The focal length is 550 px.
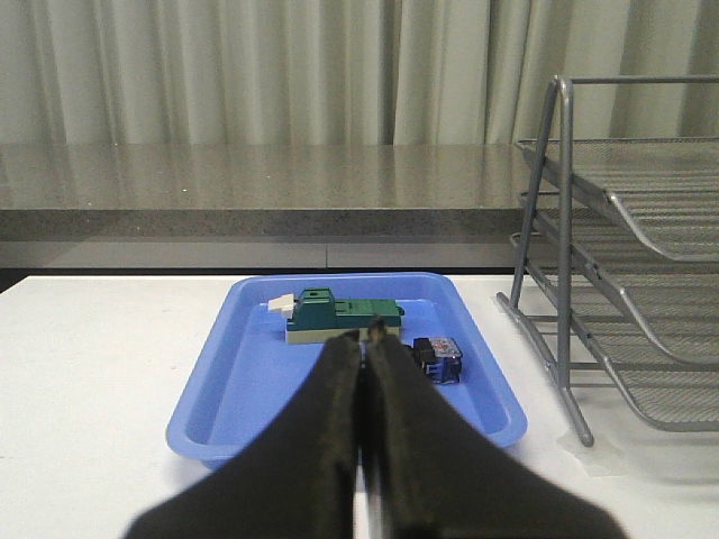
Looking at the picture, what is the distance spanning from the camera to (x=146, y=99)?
1254 mm

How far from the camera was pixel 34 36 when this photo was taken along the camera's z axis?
1.229 metres

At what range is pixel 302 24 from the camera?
3.910ft

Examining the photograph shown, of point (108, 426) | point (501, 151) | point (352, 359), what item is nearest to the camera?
point (352, 359)

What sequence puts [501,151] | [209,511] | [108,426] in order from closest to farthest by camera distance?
[209,511]
[108,426]
[501,151]

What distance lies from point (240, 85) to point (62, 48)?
0.382m

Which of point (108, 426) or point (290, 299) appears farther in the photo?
point (290, 299)

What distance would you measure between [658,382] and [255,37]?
1.023m

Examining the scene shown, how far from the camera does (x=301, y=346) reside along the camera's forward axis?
561 mm

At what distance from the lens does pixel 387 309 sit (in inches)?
22.78

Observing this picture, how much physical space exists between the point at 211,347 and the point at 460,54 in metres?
0.923

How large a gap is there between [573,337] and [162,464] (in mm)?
379

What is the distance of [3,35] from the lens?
1196 mm

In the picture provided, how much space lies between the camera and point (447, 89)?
1.224m

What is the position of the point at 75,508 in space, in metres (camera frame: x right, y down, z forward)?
(-0.188, 0.174, 0.367)

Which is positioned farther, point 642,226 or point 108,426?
point 108,426

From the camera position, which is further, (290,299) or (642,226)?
(290,299)

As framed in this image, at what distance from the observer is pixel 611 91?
1.212 metres

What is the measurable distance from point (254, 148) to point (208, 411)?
0.855m

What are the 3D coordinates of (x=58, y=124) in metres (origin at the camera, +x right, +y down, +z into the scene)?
(-0.694, -0.278, 1.280)

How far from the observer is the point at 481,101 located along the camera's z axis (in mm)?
1234

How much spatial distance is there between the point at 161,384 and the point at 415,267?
1.235ft

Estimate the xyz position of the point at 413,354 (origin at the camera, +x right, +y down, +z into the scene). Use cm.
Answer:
(4.8, 9.8, 49.4)
